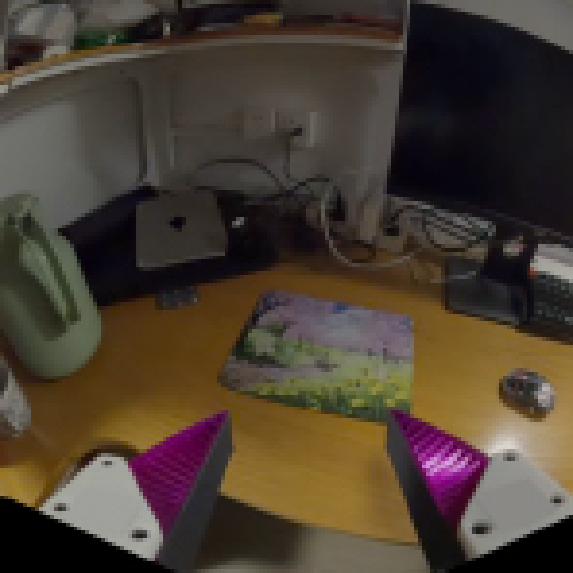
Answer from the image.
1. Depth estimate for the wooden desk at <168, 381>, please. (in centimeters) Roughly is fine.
About 45 centimeters.
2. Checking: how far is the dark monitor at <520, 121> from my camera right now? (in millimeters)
I'd say 367 millimeters.
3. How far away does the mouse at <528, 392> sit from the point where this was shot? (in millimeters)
Roughly 388 millimeters.
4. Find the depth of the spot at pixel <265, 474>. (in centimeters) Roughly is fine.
The camera is 35 centimeters from the spot at pixel <265, 474>.
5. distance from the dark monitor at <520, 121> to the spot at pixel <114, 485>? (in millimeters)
579 millimeters
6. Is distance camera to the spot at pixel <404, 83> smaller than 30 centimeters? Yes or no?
No
